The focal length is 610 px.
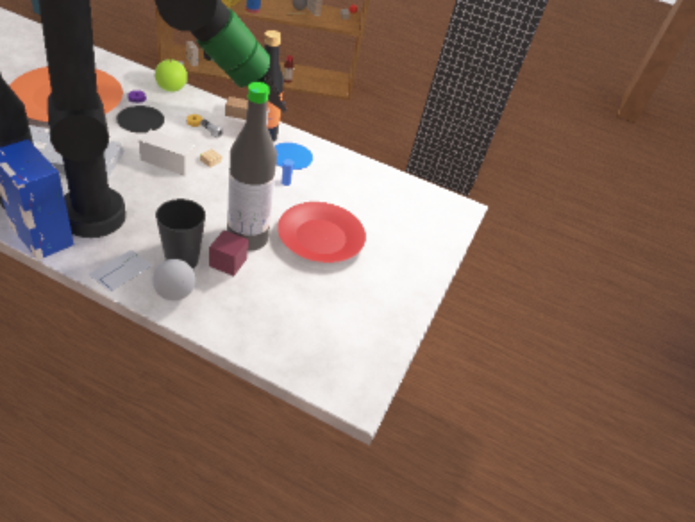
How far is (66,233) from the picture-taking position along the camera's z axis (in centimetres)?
99.1

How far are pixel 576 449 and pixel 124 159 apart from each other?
1.429 meters

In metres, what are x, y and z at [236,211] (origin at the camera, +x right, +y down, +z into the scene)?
(-0.187, -0.083, 1.021)

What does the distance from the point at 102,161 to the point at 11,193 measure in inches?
5.73

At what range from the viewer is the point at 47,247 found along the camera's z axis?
0.979 metres

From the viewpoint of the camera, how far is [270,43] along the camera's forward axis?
3.855 ft

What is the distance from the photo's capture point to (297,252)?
107.3 centimetres

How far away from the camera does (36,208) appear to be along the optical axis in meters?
0.919

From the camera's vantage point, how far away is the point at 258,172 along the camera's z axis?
3.150ft

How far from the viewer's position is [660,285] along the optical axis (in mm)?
2333

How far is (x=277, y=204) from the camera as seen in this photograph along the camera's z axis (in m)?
1.183

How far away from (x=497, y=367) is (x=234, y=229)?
1156 mm

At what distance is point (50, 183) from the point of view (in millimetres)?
911

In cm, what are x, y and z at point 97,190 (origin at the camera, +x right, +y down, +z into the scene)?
(-41.7, -11.7, 99.9)

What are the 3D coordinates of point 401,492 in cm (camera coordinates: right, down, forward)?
(13.6, 59.5, 157.0)
